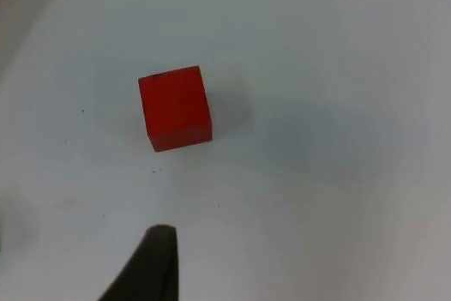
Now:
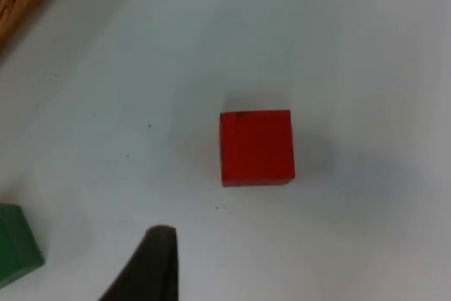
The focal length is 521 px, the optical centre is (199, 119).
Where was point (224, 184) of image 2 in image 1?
[153, 145]
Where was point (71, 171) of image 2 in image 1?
[15, 162]
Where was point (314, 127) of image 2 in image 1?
[230, 87]
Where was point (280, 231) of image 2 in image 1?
[214, 181]
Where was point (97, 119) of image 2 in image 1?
[33, 114]
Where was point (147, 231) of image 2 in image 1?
[92, 203]
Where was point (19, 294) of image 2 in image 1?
out of view
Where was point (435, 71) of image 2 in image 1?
[327, 23]
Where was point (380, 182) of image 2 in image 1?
[294, 123]
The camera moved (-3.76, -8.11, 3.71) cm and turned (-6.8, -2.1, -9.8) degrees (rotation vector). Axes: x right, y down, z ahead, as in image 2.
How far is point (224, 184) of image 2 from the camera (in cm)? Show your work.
Match in image 1: (153, 145)
Lens distortion: small
Without the rotation = (153, 145) rotated by (6.8, 2.1, 9.8) degrees = (174, 77)
Shift in y = 77 − 184 = -107 px
Pixels from centre = 77 − 119 = -42 px
Depth = (focal length × move down − pixels from centre × move ahead) / shift = (521 × (-8.11) − (-42) × 3.71) / (-107) = (-4225.31 − (-155.82)) / (-107) = -4069.49 / (-107) = 38.0 cm
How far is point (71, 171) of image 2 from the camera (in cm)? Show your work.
Match in image 1: (15, 162)
Lens distortion: small
Without the rotation = (15, 162) rotated by (6.8, 2.1, 9.8) degrees = (37, 70)
Shift in y = 70 − 171 = -101 px
Pixels from centre = 70 − 119 = -49 px
Depth = (focal length × move down − pixels from centre × move ahead) / shift = (521 × (-8.11) − (-49) × 3.71) / (-101) = (-4225.31 − (-181.79)) / (-101) = -4043.52 / (-101) = 40.0 cm
